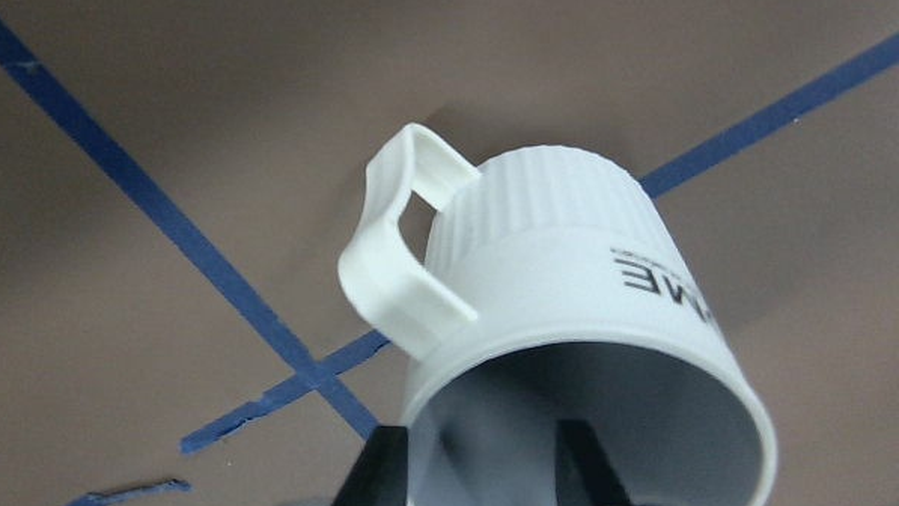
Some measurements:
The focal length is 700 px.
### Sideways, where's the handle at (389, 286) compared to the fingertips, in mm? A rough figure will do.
20mm left

